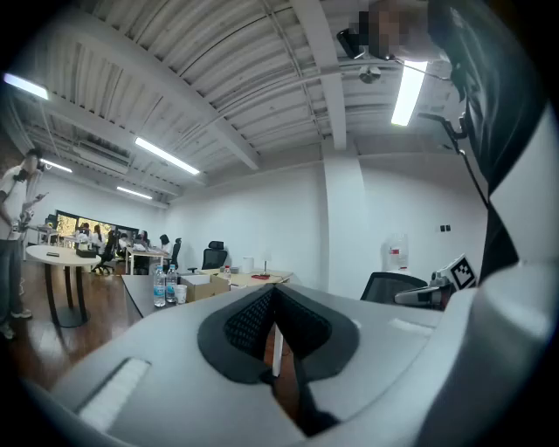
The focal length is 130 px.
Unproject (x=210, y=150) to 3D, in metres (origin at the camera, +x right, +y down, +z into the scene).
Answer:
(-1.321, -1.417, 2.306)

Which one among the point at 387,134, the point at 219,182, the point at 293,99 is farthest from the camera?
the point at 219,182

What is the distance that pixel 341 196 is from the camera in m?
1.613

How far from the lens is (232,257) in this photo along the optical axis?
7.983 feet

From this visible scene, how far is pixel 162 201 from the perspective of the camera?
4072 millimetres

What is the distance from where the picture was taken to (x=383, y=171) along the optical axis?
160.4 centimetres

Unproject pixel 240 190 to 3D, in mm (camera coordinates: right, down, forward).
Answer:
(-741, -637, 2677)

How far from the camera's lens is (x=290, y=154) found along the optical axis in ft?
7.417

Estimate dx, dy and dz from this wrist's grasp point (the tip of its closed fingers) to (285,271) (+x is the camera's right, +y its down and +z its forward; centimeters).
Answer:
(13.1, 72.5, 182.4)

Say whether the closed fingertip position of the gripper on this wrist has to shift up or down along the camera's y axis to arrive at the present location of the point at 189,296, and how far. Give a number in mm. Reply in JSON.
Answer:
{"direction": "down", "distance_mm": 366}

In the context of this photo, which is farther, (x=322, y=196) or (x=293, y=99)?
(x=322, y=196)

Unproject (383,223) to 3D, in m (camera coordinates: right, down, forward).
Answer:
(1.457, 0.027, 1.512)

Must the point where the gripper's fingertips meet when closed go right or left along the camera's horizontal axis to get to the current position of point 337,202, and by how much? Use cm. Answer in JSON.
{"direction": "right", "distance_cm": 79.3}

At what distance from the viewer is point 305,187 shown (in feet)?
6.940

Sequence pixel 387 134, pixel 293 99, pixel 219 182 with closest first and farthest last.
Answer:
pixel 293 99
pixel 387 134
pixel 219 182

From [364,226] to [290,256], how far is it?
3.705 ft

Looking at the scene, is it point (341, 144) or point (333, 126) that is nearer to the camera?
point (333, 126)

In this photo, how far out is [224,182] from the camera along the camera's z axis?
111.86 inches

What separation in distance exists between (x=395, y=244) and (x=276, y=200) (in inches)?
75.91

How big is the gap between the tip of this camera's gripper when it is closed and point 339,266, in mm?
1619

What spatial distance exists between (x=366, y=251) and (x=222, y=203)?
280.2cm

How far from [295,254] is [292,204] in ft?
2.634

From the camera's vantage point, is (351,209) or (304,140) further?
(304,140)

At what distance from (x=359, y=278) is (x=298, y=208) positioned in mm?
1321

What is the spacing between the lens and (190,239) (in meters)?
3.084

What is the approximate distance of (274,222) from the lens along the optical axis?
7.272ft

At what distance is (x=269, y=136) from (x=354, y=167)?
144.5cm
